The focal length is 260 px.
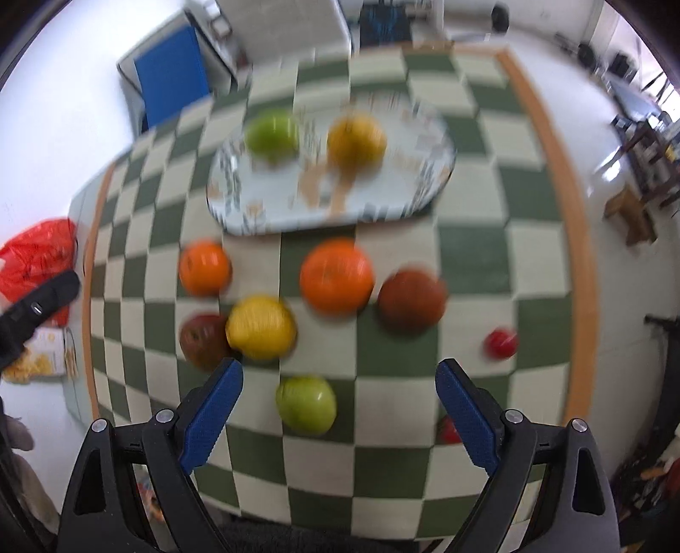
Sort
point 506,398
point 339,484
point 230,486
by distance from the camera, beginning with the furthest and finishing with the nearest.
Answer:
1. point 230,486
2. point 339,484
3. point 506,398

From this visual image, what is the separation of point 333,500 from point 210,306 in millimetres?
276

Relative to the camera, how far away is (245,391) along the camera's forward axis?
268 mm

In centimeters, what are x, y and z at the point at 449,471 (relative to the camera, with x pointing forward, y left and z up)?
(20.9, -11.9, -19.3)

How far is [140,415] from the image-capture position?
30.9 centimetres

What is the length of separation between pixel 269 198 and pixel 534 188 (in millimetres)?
303

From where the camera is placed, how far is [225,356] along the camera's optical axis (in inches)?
9.42

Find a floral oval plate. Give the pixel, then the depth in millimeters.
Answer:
(383, 203), 239 millimeters

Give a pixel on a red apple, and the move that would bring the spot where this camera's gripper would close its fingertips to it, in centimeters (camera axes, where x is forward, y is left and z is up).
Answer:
(202, 340), offset (9.8, 13.2, -1.3)

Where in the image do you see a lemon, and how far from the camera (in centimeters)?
(260, 326), 21.0 centimeters

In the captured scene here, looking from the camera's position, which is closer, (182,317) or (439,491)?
(439,491)

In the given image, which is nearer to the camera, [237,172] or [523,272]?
[523,272]

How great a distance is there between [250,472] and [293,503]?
0.067 m

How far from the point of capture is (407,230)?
0.807ft

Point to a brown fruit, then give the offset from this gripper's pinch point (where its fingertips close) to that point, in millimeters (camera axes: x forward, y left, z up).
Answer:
(411, 300), offset (63, -54, 28)

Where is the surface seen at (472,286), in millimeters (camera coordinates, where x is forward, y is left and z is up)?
(227, -128, 3)

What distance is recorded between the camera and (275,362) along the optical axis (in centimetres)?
26.3

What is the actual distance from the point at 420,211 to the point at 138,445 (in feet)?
0.893

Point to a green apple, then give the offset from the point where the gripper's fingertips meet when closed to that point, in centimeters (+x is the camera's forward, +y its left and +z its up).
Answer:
(272, 134), offset (10.3, 6.9, 19.6)

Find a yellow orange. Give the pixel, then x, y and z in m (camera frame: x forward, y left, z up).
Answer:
(356, 138), at (0.208, -0.017, 0.136)

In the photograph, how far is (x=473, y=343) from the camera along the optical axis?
22.1cm

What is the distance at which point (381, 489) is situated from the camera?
8.77 inches

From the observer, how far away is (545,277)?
20.8 cm
